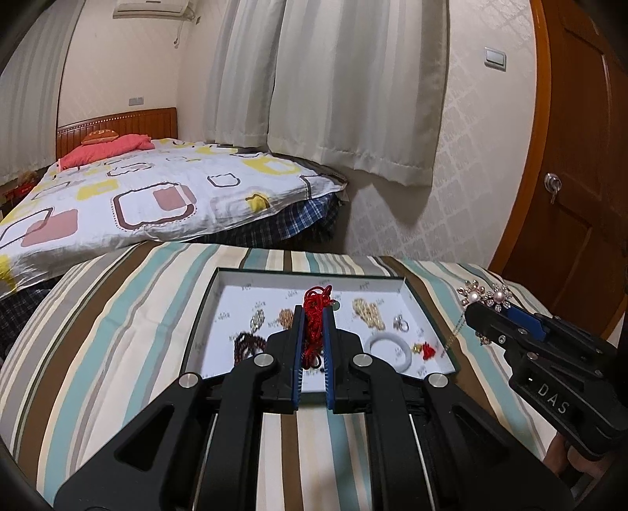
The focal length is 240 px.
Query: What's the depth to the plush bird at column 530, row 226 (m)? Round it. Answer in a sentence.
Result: I can't spot any plush bird.
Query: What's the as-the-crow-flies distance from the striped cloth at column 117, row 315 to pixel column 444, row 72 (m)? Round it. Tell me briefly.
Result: Close to 1.15 m.
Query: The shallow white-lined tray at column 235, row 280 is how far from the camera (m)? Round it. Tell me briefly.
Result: 0.38 m or so.
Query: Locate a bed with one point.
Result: column 138, row 196
